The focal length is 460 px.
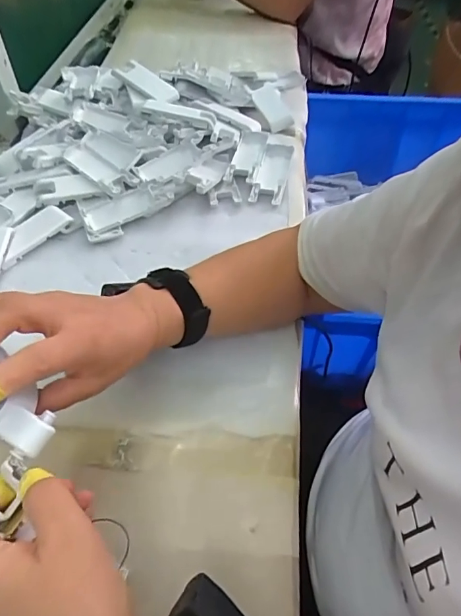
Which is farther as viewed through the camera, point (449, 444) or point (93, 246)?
point (93, 246)

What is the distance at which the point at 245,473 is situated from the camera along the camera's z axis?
0.360m

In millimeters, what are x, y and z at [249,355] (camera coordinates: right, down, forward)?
(18, 45, 428)

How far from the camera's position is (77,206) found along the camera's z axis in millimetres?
539

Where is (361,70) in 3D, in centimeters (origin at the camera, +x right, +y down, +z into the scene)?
(30.1, -54.6, 105.5)

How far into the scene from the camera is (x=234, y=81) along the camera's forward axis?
2.302ft

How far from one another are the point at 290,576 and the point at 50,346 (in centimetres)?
22.5

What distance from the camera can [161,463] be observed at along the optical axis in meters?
0.365

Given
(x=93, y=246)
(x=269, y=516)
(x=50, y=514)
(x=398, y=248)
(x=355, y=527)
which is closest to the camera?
(x=50, y=514)

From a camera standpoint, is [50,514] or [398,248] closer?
[50,514]

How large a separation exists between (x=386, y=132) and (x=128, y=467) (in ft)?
2.619

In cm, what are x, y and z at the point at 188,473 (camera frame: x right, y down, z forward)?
(-3.3, 13.0, 36.0)

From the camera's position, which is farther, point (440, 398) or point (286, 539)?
point (286, 539)

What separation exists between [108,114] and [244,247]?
335 mm

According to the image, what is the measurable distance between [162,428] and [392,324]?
0.663ft

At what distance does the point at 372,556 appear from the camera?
1.216 feet

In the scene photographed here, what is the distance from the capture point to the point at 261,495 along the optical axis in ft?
1.146

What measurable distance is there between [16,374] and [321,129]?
0.779 metres

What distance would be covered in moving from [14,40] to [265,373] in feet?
4.478

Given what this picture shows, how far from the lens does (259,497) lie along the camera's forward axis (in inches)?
13.72

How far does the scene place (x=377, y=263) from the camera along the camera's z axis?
1.085 ft

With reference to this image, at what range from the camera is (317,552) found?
40.5cm

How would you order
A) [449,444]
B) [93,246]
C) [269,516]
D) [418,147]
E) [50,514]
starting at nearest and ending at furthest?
[50,514] < [449,444] < [269,516] < [93,246] < [418,147]
